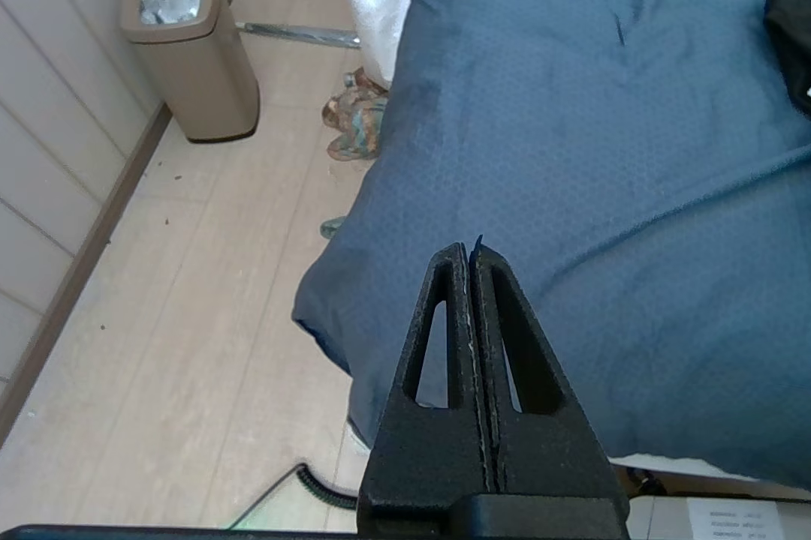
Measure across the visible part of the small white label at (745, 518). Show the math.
Actual size ≈ 10.0 cm
Edges: (690, 518), (779, 518)
Apparent size = 779 − 690 = 89 px
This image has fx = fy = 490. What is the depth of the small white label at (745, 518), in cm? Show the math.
Depth = focal length × actual size / apparent size = 490 × 10.0 / 89 = 55.1 cm
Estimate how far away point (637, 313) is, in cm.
31.8
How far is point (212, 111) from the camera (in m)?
1.133
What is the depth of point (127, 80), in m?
1.074
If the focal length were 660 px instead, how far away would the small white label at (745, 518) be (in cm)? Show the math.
Depth = focal length × actual size / apparent size = 660 × 10.0 / 89 = 74.2 cm
